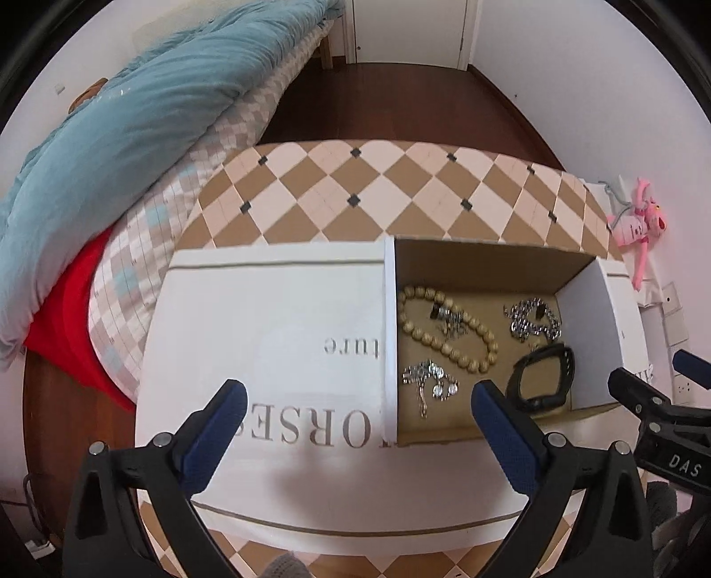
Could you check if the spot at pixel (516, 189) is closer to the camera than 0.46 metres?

yep

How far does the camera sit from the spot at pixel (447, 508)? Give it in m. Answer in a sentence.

The spot at pixel (447, 508) lies at roughly 0.155 metres from the camera.

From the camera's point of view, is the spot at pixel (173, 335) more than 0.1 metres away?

yep

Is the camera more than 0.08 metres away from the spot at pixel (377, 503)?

yep

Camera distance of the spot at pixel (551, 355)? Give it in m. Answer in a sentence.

The spot at pixel (551, 355) lies at roughly 0.192 metres from the camera.

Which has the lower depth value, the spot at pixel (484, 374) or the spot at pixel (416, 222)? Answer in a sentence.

Comparing the spot at pixel (484, 374) and the spot at pixel (416, 222), the smaller distance from the camera belongs to the spot at pixel (484, 374).

